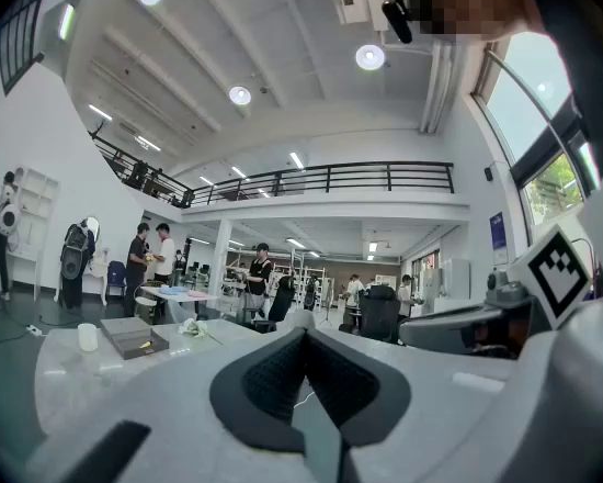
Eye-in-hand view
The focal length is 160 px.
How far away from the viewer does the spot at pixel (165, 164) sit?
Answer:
6.59 metres
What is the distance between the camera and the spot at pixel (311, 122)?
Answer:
4.39 metres
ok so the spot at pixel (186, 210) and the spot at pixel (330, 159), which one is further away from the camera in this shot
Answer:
The spot at pixel (186, 210)
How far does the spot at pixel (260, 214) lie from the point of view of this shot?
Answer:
3.89 metres
